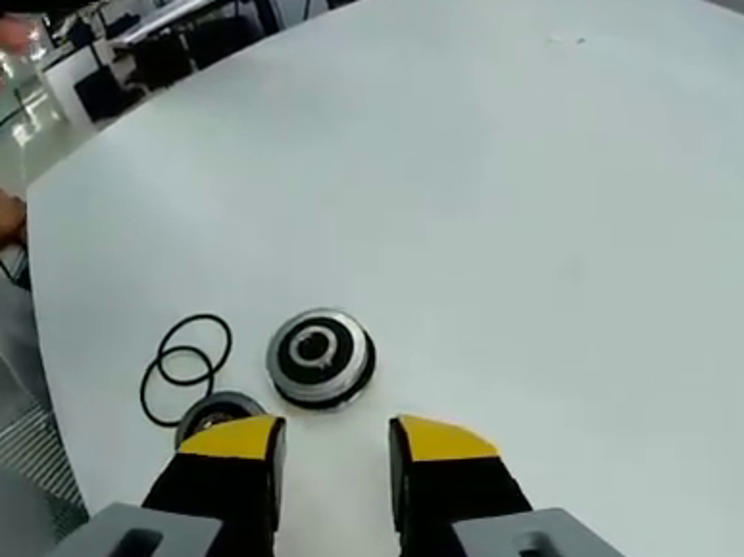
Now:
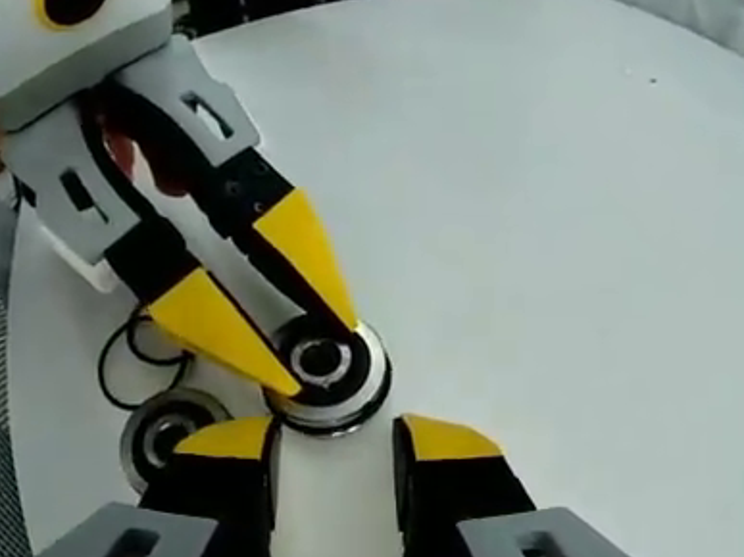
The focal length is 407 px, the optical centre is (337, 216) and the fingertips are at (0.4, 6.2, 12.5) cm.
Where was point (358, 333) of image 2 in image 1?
[338, 320]
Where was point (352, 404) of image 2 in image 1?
[342, 378]
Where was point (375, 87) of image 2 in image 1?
[325, 109]
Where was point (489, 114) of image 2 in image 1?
[432, 110]
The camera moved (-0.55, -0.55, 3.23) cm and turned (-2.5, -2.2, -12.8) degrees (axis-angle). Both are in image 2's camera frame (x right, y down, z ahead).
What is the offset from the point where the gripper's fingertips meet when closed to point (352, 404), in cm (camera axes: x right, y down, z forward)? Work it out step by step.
Match in image 1: (342, 378)
Lens distortion: too large to triangulate
Estimated depth ~ 11.6 cm
Right of the camera ~ 0.4 cm
Down from the camera ~ 5.8 cm
Offset = (right, down, depth) - fingertips = (0.4, 5.8, 11.6) - (0.4, 6.2, 12.5) = (0.0, -0.4, -0.9) cm
Is that point where the fingertips would close? yes
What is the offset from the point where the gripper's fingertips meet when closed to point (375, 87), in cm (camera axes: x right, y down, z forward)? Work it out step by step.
Match in image 1: (325, 109)
Lens distortion: small
Without the rotation = (325, 109) rotated by (2.5, 2.2, 12.8) degrees = (367, 92)
Shift in x = 367 - 375 = -8 px, too small to triangulate
Estimated depth ~ 32.3 cm
Right of the camera ~ 3.1 cm
Down from the camera ~ -10.7 cm
Offset = (right, down, depth) - fingertips = (3.1, -10.7, 32.3) - (0.4, 6.2, 12.5) = (2.7, -16.9, 19.8) cm
Is that point where the fingertips would close? no
